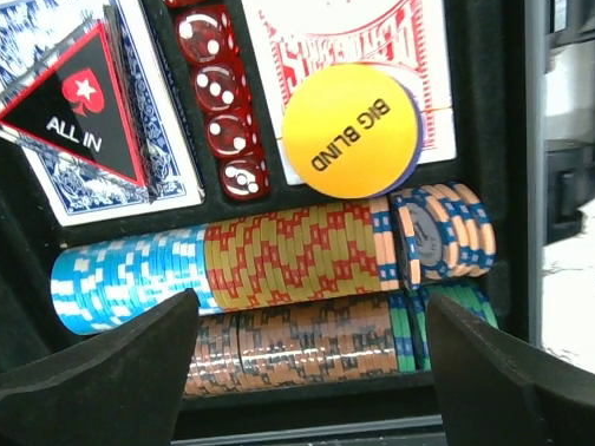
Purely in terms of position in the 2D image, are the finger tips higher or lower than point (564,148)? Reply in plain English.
The finger tips are lower in the 2D image.
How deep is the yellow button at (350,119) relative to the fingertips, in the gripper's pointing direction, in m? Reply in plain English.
Along where the gripper points, the separation between its tips and the yellow button at (350,119) is 0.056 metres.
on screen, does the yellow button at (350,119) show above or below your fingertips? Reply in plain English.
The yellow button at (350,119) appears above the fingertips in the picture.
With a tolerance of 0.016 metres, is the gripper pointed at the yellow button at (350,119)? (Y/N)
N
